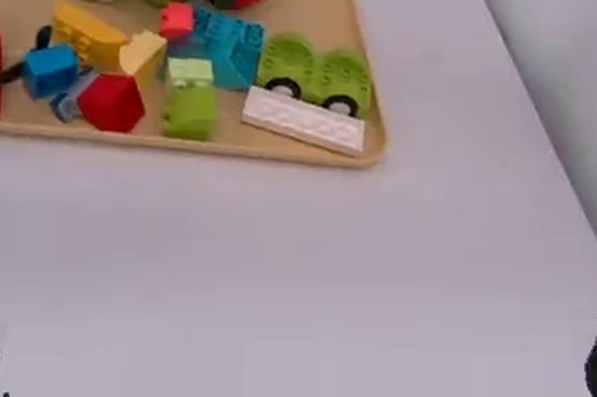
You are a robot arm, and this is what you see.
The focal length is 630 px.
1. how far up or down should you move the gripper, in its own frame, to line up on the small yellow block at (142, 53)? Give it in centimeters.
The up/down move of the end effector in its own frame that lines it up with the small yellow block at (142, 53) is 8.1 centimeters down.
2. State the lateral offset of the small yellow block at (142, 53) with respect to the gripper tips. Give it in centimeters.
Roughly 11.2 centimeters left for the small yellow block at (142, 53).
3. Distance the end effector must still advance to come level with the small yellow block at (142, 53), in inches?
14.4 inches along the approach axis.
